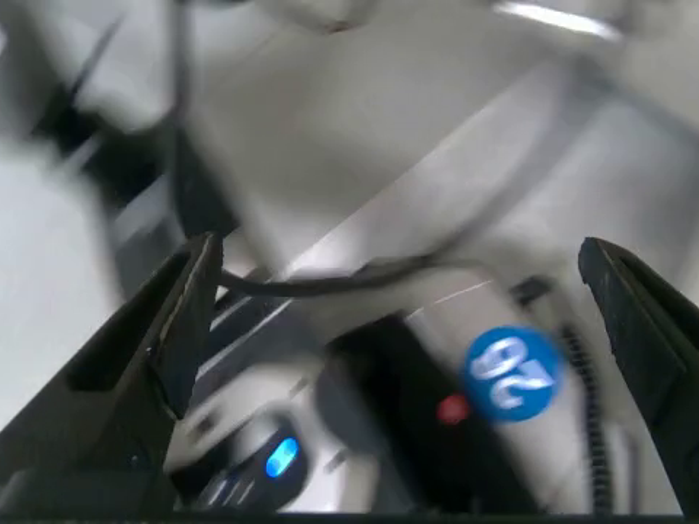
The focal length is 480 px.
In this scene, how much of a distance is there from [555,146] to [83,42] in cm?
67.7

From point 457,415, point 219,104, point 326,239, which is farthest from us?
point 326,239

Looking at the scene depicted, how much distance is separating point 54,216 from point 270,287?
38.6cm

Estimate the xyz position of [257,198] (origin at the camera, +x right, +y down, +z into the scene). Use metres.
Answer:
(-0.152, -0.103, 0.766)

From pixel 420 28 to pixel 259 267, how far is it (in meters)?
0.50

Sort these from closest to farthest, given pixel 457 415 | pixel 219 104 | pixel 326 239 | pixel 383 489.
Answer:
pixel 383 489 < pixel 457 415 < pixel 219 104 < pixel 326 239

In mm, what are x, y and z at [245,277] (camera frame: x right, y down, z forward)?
(-84, 12, 376)

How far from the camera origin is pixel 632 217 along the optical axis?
2.200 feet

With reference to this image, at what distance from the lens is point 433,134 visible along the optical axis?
0.86 meters

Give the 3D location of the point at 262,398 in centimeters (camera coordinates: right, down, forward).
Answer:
(-6.5, 10.0, 34.7)

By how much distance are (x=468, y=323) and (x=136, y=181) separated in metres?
0.36

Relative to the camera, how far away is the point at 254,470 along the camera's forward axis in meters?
0.33

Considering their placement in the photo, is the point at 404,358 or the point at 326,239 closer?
the point at 404,358

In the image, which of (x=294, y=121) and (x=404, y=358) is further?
(x=294, y=121)

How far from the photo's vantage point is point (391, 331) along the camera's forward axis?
21.17 inches

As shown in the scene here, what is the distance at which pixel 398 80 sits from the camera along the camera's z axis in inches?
29.17

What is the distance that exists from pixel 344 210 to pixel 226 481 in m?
0.62

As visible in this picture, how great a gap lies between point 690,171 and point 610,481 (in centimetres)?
48.8

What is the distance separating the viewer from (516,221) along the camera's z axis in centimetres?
75.2

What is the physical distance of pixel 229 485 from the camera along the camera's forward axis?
1.082ft

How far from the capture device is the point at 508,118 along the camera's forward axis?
81.7 cm

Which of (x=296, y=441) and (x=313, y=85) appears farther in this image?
(x=313, y=85)

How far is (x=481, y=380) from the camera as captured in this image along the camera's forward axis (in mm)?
474
